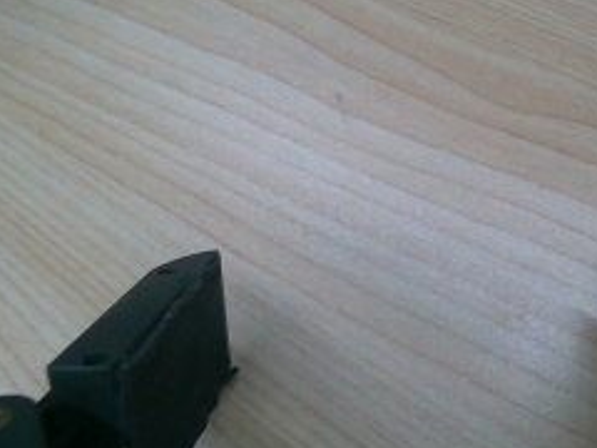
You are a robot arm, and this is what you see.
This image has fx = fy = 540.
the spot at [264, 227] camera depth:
12.0 cm.
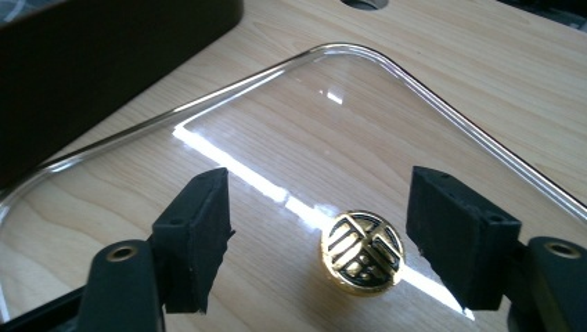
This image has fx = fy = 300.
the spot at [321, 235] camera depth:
14.2 cm.
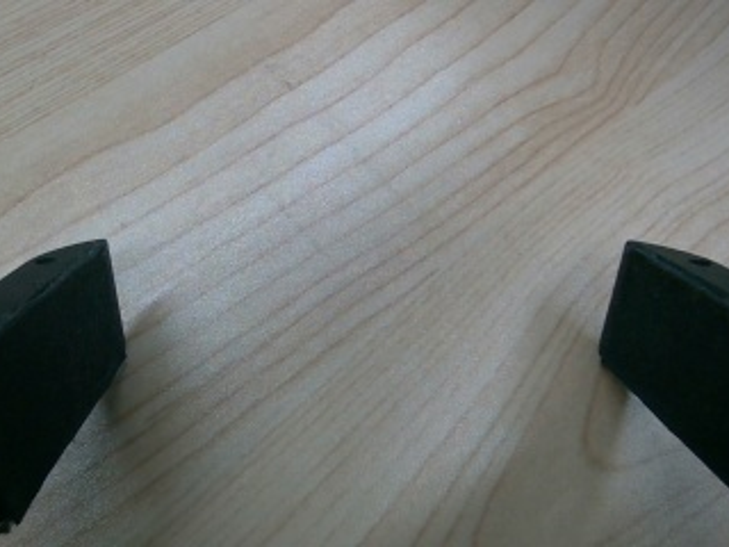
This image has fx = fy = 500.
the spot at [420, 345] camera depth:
9.8 cm.
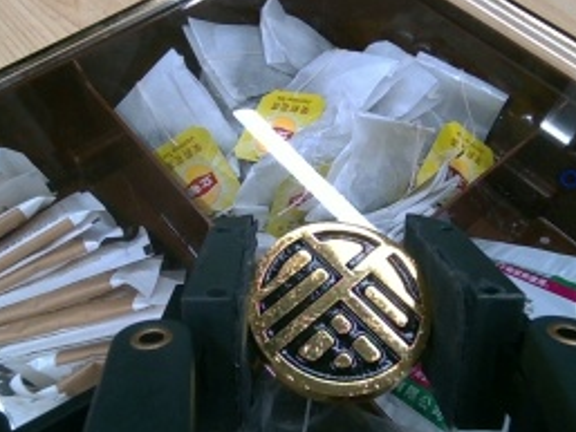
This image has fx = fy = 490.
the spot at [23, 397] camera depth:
11.7 cm.
